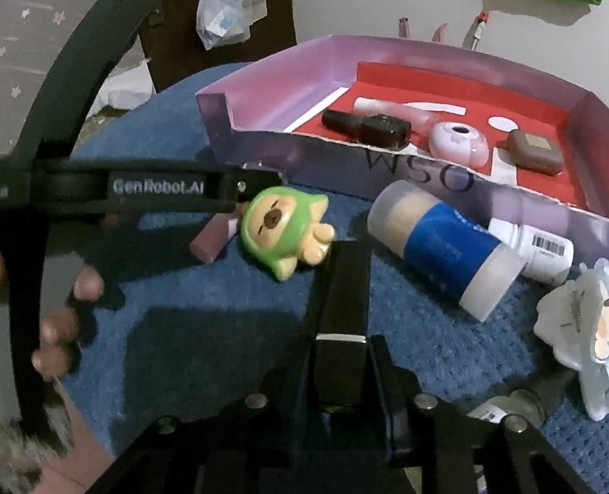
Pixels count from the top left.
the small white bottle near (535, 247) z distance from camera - 11.7 cm
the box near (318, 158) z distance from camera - 17.4 cm
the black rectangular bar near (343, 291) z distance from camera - 12.6 cm
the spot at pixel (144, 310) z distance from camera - 16.3 cm
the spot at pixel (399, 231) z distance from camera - 13.4 cm
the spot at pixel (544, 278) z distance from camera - 11.8 cm
